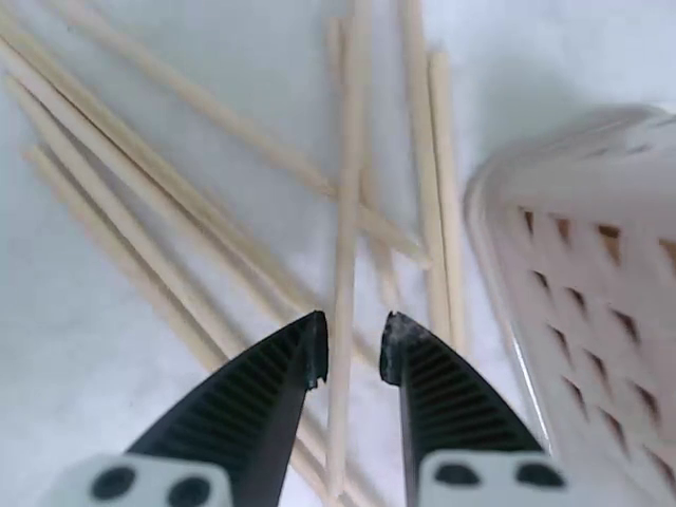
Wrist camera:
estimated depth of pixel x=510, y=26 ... 5.7 in
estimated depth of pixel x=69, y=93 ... 5.2 in
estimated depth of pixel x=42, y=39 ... 5.1 in
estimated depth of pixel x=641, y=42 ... 5.9 in
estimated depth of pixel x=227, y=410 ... 3.7 in
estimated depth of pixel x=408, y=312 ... 6.3 in
